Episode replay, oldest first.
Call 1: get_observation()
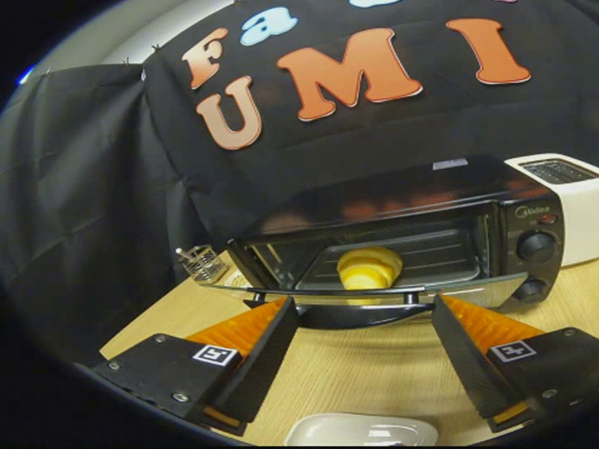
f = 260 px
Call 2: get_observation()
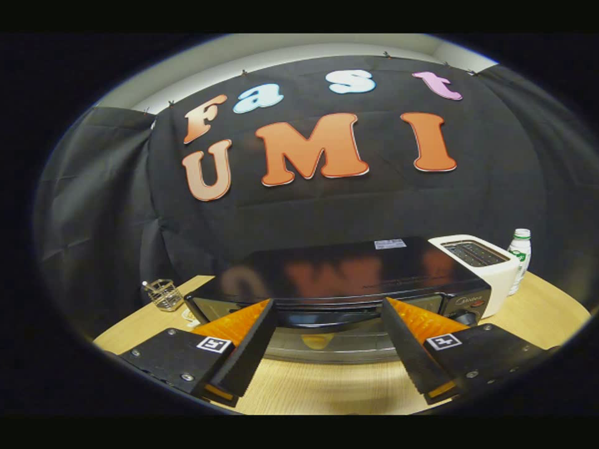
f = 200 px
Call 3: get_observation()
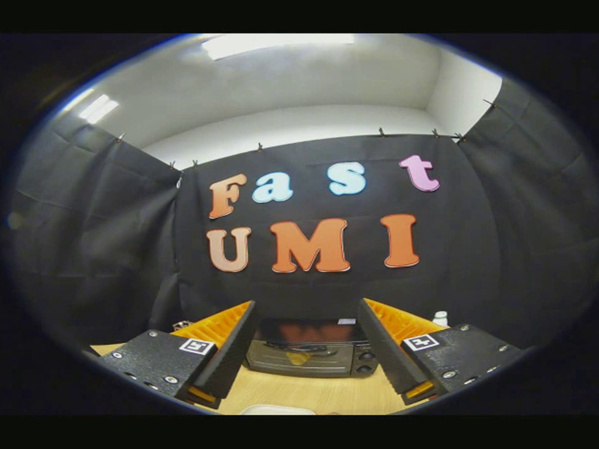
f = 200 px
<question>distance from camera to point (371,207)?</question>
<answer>~911 mm</answer>
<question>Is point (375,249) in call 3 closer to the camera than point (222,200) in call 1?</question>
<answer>yes</answer>
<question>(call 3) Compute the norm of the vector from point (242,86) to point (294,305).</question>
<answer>~2156 mm</answer>
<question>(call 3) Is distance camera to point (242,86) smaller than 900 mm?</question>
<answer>no</answer>
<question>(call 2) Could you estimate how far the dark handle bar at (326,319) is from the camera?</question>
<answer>~169 mm</answer>
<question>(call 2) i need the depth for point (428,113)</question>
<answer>~521 mm</answer>
